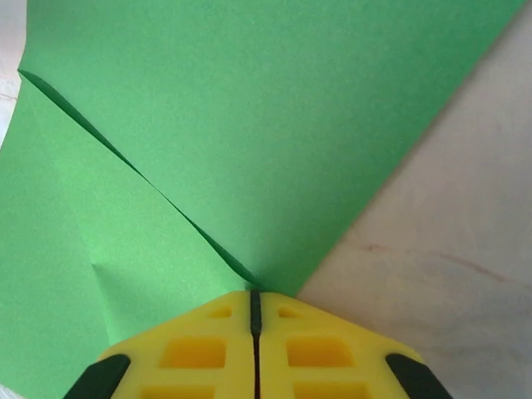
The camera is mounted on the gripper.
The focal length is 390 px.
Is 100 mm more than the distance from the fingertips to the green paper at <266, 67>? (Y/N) Y
